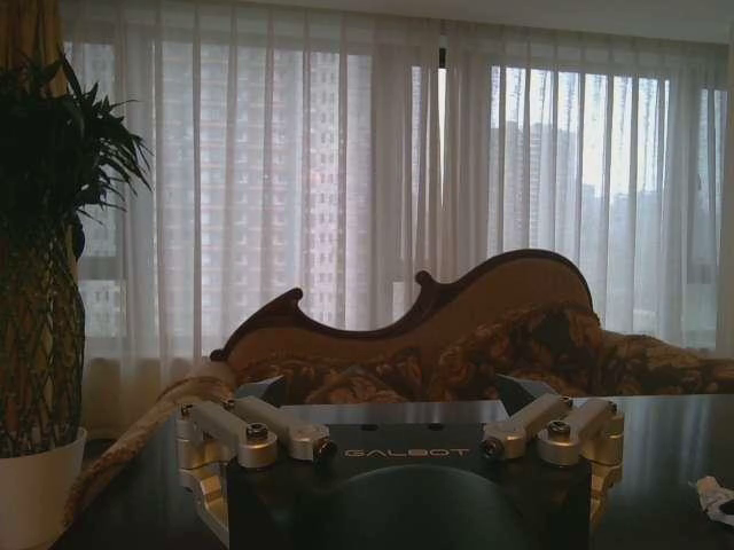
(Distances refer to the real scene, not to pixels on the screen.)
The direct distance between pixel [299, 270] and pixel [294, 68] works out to 1.09 m.
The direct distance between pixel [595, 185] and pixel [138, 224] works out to 2.61 m.
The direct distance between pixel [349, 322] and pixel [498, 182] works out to 1.19 m.
